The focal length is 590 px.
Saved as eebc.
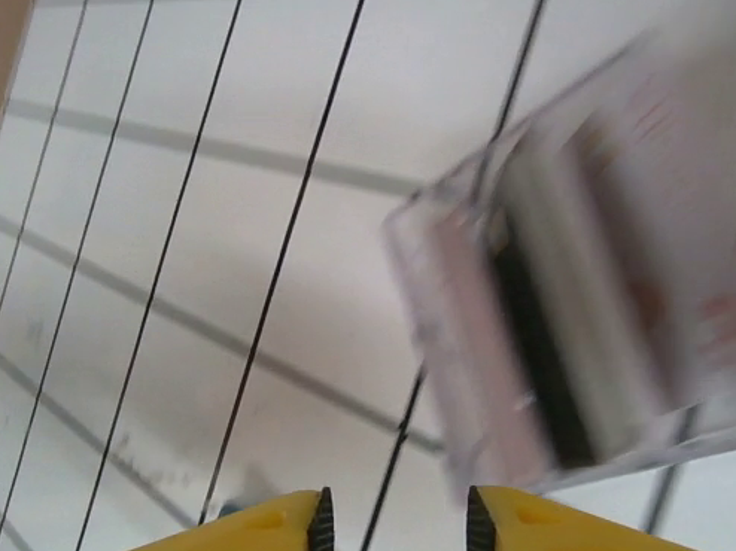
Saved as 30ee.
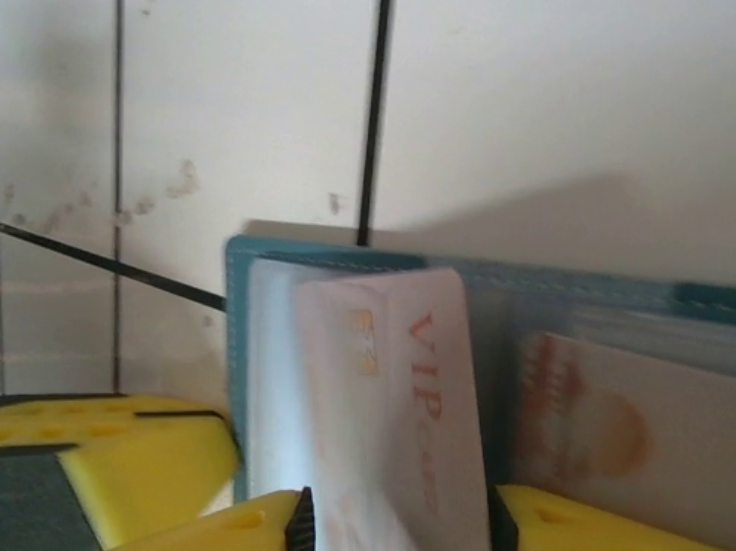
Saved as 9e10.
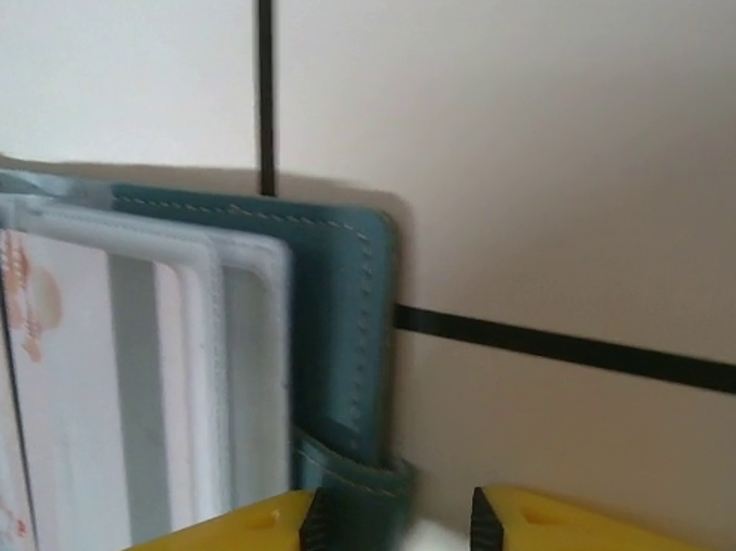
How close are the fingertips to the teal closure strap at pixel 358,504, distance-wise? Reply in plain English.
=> The gap between the jaw tips and the teal closure strap at pixel 358,504 is about 0.7 cm.
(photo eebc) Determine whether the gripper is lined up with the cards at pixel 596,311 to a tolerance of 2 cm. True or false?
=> false
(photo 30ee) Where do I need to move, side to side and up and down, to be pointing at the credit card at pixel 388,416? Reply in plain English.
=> To center the credit card at pixel 388,416 on the tool axis, the gripper moves 0.2 cm left and 1.3 cm up.
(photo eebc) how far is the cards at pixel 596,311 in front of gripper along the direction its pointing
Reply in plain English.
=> In the gripper's forward direction, the gap from the tips to the cards at pixel 596,311 measures 6.8 cm.
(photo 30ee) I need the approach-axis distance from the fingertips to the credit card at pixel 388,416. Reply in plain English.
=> The forward offset of the credit card at pixel 388,416 from the gripper's fingertips along the gripper's pointing direction is 1.0 cm.
